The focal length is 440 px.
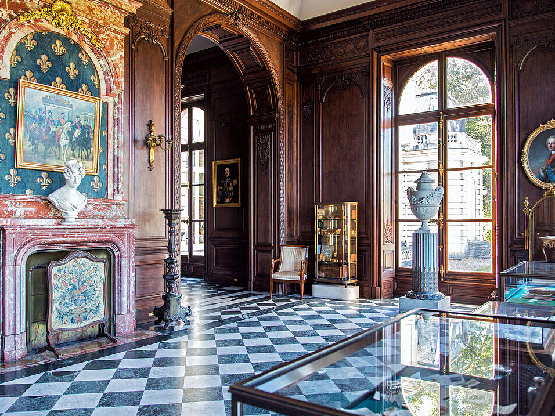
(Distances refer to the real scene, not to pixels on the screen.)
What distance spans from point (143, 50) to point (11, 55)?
1.68 meters

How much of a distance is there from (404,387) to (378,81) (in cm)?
661

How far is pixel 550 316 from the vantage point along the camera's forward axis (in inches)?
133

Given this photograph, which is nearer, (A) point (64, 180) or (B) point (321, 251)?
(A) point (64, 180)

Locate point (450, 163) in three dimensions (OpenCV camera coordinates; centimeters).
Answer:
(293, -75, 750)

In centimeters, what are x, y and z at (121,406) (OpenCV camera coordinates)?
(-108, 137, 305)

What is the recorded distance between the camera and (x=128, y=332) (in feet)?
16.6

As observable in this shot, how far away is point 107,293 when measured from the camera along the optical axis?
16.2 ft

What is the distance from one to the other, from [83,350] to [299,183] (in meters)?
5.09

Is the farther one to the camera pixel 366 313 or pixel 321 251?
pixel 321 251

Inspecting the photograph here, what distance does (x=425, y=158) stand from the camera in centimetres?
774

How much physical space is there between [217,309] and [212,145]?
437 cm

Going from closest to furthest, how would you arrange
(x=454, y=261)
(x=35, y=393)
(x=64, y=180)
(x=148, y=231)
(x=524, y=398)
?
(x=524, y=398)
(x=35, y=393)
(x=64, y=180)
(x=148, y=231)
(x=454, y=261)

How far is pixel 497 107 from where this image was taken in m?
6.71

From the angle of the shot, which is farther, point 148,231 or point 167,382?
point 148,231

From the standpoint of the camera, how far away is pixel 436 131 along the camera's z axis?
7.70m

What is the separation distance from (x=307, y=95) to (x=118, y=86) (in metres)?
4.14

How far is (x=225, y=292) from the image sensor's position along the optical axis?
810 centimetres

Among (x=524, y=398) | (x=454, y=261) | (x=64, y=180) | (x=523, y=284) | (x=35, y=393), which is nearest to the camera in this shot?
(x=524, y=398)

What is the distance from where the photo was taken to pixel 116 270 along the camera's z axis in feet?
16.4

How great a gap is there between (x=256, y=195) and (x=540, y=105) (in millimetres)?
4782

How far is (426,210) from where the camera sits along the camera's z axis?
5.98 meters

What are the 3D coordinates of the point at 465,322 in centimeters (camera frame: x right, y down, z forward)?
(113, 68, 265)
